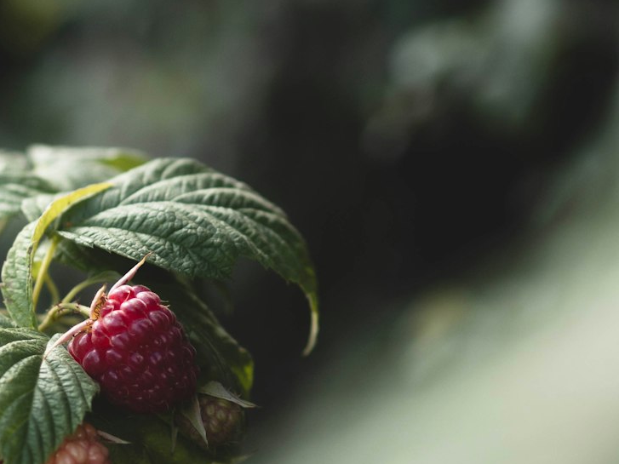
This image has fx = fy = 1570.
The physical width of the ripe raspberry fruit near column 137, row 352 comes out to 17 mm.
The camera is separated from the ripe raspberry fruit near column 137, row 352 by 267 mm.
